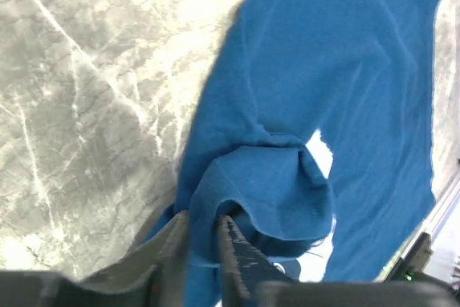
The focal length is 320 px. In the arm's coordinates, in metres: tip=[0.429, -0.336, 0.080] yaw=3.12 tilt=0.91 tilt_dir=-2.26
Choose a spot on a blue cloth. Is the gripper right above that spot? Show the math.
Blue cloth: pixel (333, 63)
Spot straight below the gripper: (146, 195)
Offset right in the picture ≈ 0.176 m
Offset up in the picture ≈ 0.096 m
Picture right, in the arm's axes = (cos(yaw), sin(yaw)) = (cos(3.12), sin(3.12)) = (-1.000, 0.022)
Picture up, in the arm's axes = (-sin(yaw), cos(yaw)) = (-0.022, -1.000)
Move = offset right * picture right + offset up * picture up = 0.176 * (-1.000, 0.022) + 0.096 * (-0.022, -1.000) = (-0.178, -0.092) m
New position = tip + move = (0.429, -0.336) + (-0.178, -0.092) = (0.251, -0.428) m
Length of the move = sqrt((-0.178)^2 + (-0.092)^2) = 0.200 m
Lined up (within 0.02 m)? 0.200 >= 0.02, so no
